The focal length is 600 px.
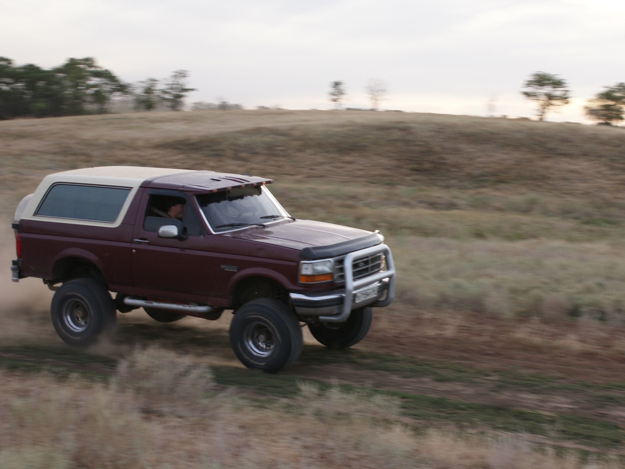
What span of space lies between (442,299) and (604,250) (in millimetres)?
5983

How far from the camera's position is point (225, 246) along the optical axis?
6692 millimetres

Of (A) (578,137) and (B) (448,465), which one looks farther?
(A) (578,137)

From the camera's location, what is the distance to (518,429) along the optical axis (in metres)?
5.17

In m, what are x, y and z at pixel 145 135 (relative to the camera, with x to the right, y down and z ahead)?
(-8.05, -4.75, 28.92)

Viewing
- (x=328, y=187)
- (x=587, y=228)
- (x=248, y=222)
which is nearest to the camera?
(x=248, y=222)

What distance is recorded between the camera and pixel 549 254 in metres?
13.3

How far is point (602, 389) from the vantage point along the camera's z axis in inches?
252

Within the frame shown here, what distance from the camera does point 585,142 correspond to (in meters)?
27.5

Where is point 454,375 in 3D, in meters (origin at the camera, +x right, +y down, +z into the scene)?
(1.60, 1.59, 6.75)

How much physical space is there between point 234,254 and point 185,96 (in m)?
48.1

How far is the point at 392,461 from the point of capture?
4285 mm

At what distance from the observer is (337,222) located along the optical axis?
55.3 feet

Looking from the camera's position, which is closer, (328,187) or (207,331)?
(207,331)

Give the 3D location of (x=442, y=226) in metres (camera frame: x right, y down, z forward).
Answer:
(3.59, -0.22, 16.58)

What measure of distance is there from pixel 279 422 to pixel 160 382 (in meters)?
1.39

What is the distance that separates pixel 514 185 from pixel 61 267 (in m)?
17.7

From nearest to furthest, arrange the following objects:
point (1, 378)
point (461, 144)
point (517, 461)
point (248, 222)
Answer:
1. point (517, 461)
2. point (1, 378)
3. point (248, 222)
4. point (461, 144)

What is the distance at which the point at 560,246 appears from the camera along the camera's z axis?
46.9 feet

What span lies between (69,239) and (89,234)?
308 millimetres

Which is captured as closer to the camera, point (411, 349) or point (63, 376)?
point (63, 376)

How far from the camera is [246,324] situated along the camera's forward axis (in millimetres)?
6578

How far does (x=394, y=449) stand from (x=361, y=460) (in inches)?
10.1
